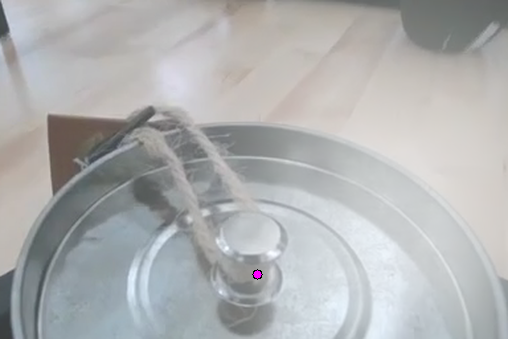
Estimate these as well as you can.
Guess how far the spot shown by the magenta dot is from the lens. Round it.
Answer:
9 centimetres
